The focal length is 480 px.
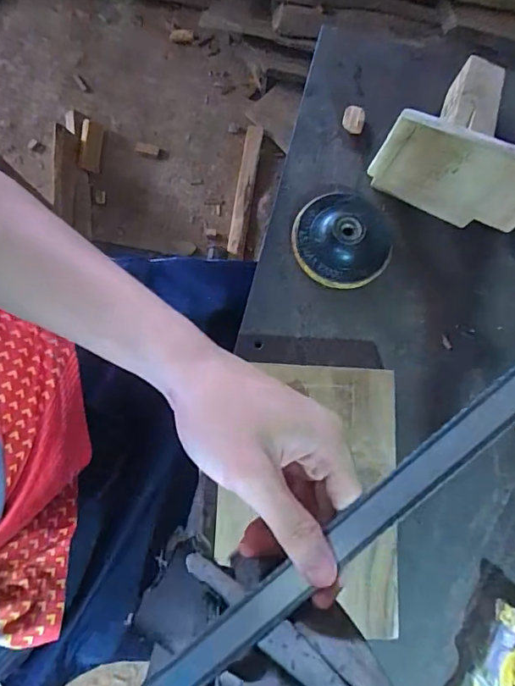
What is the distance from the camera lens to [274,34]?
43.74 inches

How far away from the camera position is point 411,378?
17.09 inches

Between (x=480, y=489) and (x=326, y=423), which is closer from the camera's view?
(x=326, y=423)

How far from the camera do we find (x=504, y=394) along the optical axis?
0.242 meters

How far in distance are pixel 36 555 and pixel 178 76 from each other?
121.6 centimetres

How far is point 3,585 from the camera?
387 millimetres

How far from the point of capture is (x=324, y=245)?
0.428 metres

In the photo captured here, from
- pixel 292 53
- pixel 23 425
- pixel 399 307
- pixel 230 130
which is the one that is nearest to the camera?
pixel 23 425

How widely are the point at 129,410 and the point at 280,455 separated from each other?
0.689 feet

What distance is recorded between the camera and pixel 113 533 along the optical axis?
0.423 meters

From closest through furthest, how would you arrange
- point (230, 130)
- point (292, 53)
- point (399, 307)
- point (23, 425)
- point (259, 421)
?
point (259, 421) → point (23, 425) → point (399, 307) → point (292, 53) → point (230, 130)

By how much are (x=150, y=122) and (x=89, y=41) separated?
27.4 centimetres

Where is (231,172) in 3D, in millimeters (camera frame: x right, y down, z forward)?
(-68, -455, 1239)

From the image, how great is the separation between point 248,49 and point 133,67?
0.317 meters

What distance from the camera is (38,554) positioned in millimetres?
397

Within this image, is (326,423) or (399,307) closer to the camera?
(326,423)

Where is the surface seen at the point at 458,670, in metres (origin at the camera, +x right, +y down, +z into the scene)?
(0.159, 0.258, 0.401)

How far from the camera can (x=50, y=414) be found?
39.0cm

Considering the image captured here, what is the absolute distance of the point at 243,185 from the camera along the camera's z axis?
114.1 centimetres

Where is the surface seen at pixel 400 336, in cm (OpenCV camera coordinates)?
(12.9, -0.7, 43.5)

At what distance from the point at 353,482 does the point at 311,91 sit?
403 millimetres

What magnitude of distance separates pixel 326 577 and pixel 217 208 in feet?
3.480

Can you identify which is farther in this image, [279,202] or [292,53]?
[292,53]
